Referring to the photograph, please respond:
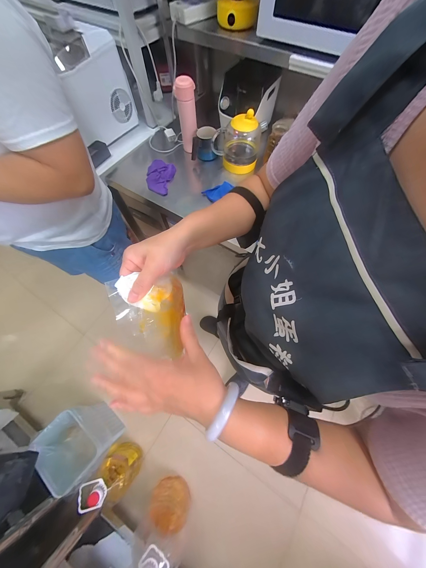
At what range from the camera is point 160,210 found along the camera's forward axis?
79.6 centimetres

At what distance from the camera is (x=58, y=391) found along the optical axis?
4.234 ft

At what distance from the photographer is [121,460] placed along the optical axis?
2.972 feet

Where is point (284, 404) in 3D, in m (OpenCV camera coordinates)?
(0.096, 0.161, 0.252)

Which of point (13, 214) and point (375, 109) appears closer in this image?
point (375, 109)

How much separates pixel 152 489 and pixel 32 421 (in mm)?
822

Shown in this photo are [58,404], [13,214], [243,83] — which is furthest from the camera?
[58,404]

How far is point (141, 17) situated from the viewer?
685 millimetres

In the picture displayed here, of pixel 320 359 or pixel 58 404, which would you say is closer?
pixel 320 359

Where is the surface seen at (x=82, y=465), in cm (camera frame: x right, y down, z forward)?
(-60.2, 83.7, 86.9)

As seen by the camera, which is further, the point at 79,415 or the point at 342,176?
the point at 79,415

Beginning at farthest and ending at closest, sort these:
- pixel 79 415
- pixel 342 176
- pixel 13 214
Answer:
pixel 79 415
pixel 13 214
pixel 342 176

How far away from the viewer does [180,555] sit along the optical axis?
797mm

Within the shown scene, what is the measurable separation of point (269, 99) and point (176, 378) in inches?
41.24

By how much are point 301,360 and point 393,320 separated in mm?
106

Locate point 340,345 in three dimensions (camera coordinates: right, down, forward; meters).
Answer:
(0.129, 0.062, 0.190)

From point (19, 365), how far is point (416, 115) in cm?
283.1

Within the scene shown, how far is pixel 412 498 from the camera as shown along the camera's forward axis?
17.0cm

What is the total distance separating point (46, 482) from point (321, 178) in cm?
137.7

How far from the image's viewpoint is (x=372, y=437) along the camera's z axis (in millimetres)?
210

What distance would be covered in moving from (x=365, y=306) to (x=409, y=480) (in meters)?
0.164

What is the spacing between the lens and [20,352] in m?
1.874

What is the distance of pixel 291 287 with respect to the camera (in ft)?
0.780
